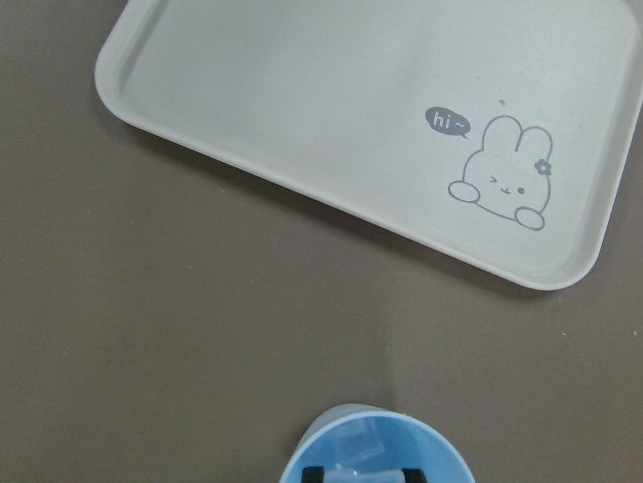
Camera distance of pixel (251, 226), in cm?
about 26.8 cm
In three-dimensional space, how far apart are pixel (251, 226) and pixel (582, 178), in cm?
about 20.0 cm
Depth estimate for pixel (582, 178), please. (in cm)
about 28.1 cm
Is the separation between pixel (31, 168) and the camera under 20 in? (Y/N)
Y
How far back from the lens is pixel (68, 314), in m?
about 0.254 m
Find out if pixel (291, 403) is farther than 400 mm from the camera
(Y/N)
N
